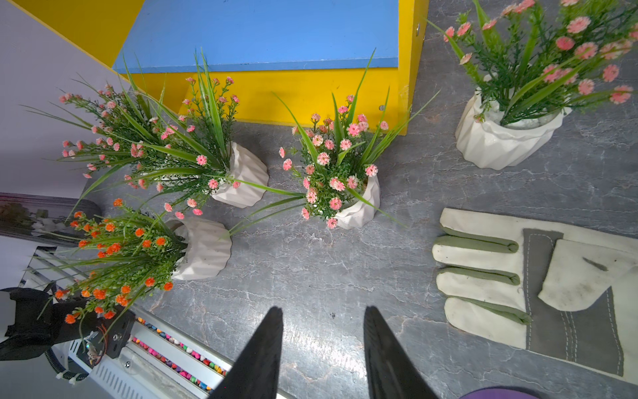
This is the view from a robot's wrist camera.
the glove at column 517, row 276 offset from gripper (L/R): right by 22.0 centimeters
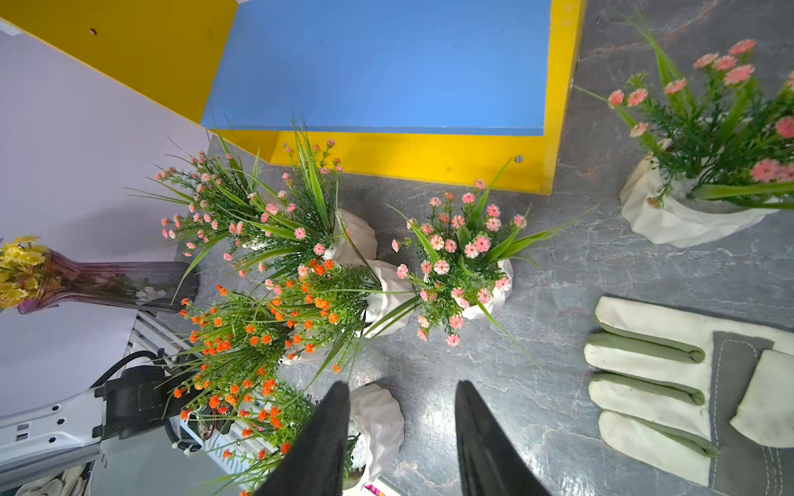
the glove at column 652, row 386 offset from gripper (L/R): right by 23.2 centimeters
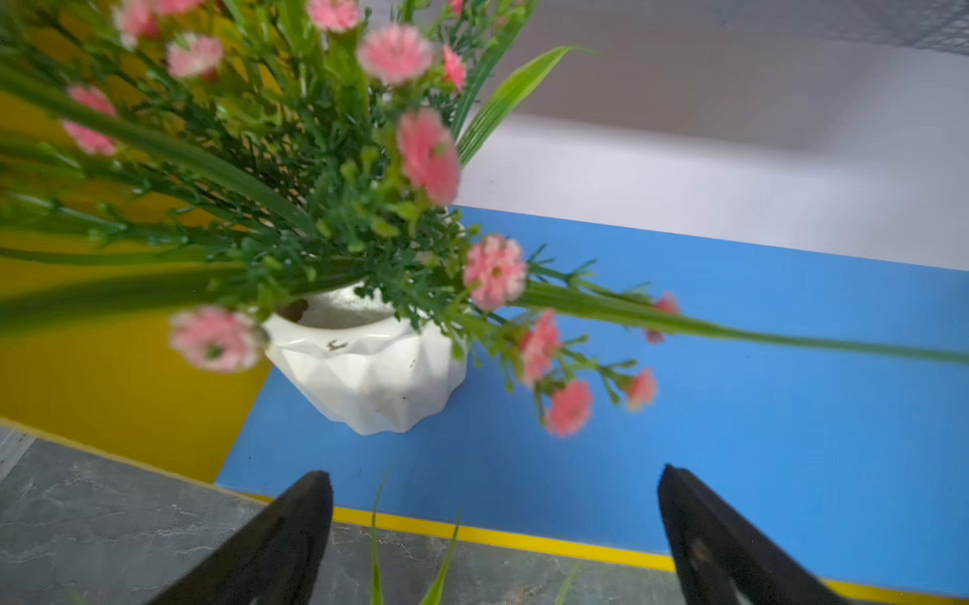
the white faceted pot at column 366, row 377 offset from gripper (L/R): left by 4.6 centimeters
